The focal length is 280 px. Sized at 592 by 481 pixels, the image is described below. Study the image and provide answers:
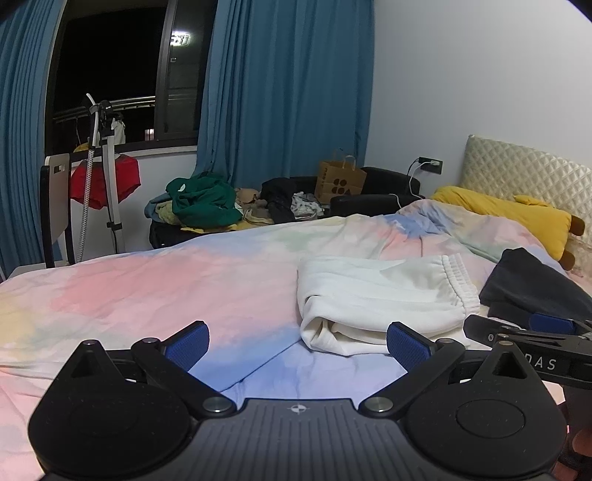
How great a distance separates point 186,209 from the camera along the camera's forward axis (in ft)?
4.269

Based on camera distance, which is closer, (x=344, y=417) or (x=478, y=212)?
(x=344, y=417)

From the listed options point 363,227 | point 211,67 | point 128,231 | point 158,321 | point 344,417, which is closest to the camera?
point 344,417

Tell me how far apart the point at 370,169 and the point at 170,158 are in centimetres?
143.8

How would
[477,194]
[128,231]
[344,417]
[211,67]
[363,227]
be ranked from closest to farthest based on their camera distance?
[344,417], [363,227], [477,194], [211,67], [128,231]

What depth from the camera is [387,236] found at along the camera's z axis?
0.907 metres

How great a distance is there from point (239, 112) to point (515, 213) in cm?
167.0

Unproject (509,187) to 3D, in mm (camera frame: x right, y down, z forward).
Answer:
(1061, -350, 1065)

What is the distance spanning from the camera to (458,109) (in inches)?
51.51

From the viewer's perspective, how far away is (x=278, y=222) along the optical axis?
1432mm

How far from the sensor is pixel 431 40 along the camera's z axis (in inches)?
50.10

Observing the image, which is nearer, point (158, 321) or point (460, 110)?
point (158, 321)

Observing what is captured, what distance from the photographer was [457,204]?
1.197m

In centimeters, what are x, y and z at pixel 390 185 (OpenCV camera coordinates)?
(64.5, -50.6, 182.7)

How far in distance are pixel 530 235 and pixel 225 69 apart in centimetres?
184.5

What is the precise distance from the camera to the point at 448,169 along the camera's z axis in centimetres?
151.0

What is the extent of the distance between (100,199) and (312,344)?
1.359 metres

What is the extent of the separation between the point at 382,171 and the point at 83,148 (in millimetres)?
2366

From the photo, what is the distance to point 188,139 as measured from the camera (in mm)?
1645

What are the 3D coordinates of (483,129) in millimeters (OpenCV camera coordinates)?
(1062, -733, 1201)

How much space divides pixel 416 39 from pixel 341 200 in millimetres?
1398

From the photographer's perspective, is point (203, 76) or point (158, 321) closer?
point (158, 321)

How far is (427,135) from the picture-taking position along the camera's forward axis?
1595 mm
